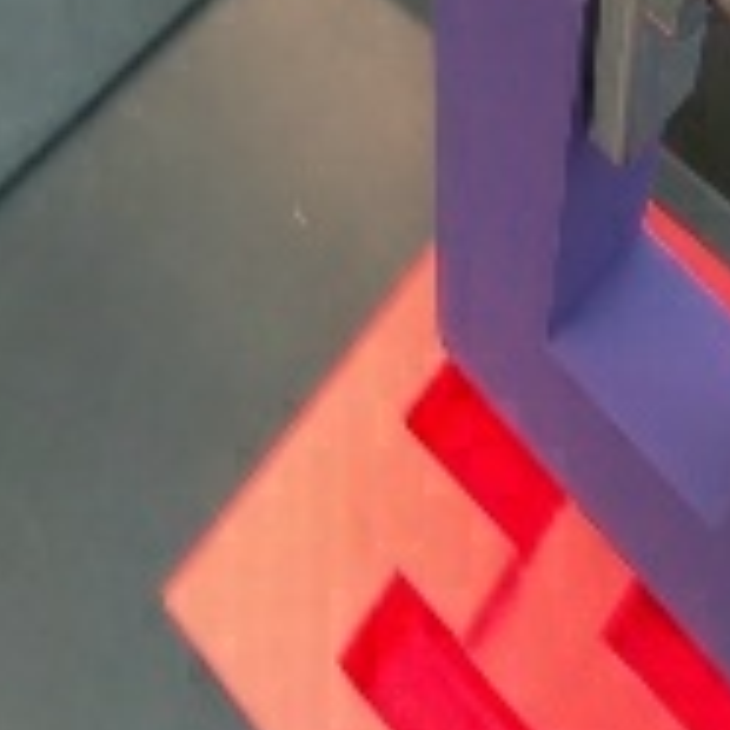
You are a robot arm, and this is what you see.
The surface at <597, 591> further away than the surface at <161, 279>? No.
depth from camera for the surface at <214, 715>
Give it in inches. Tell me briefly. Maybe 15.9 in.
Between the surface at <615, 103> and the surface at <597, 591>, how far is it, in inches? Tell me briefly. Close to 10.1 in.
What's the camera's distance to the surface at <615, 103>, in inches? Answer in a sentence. That's 4.9 in.
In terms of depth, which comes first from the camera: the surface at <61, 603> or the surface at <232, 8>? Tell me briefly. The surface at <61, 603>, I think.
